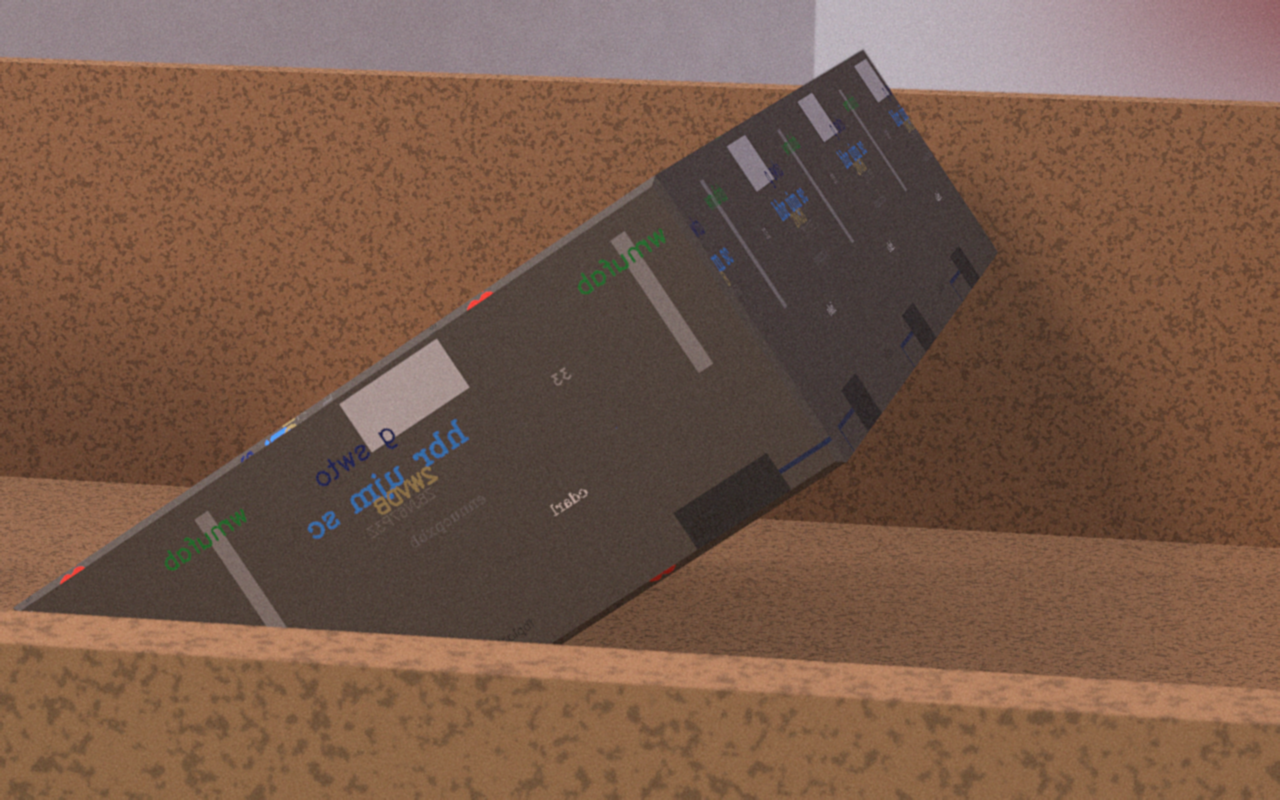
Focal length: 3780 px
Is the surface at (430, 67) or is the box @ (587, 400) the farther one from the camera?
the surface at (430, 67)

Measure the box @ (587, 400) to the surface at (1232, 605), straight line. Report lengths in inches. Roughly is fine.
8 in

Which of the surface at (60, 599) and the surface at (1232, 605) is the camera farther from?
the surface at (1232, 605)

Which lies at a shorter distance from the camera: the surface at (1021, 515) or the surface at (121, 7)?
the surface at (1021, 515)

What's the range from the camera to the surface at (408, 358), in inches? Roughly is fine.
16 in

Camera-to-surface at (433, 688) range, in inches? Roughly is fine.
9 in

